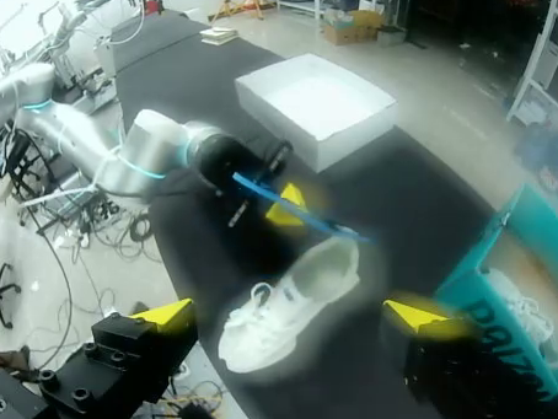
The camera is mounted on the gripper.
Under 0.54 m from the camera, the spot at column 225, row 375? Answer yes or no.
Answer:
Yes.
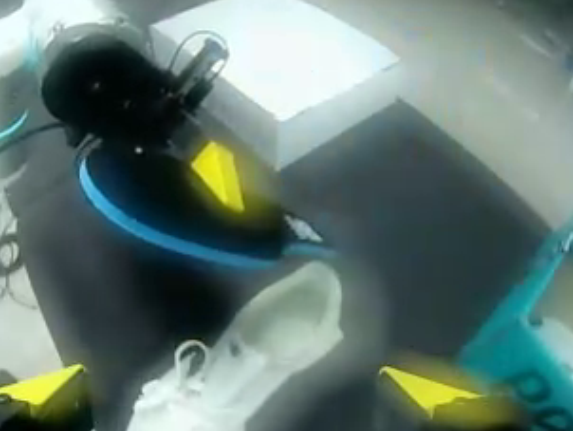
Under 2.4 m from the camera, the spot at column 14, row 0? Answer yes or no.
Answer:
Yes.
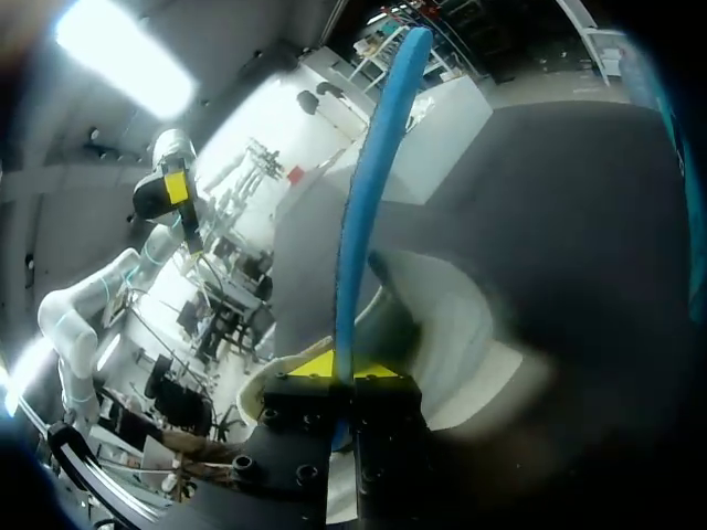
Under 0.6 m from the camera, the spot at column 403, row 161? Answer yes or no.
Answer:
Yes.
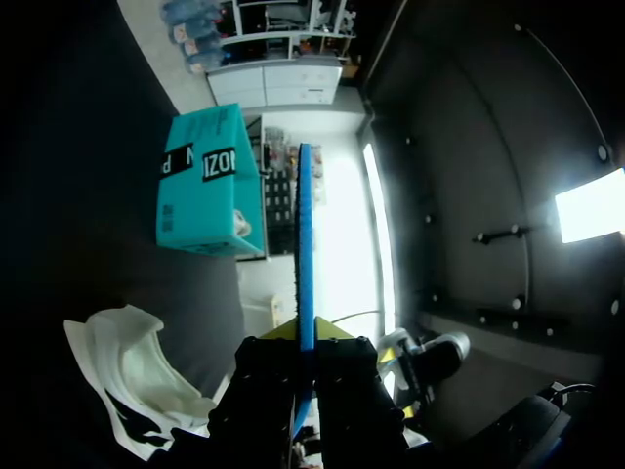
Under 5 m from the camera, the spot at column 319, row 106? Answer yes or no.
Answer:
Yes.
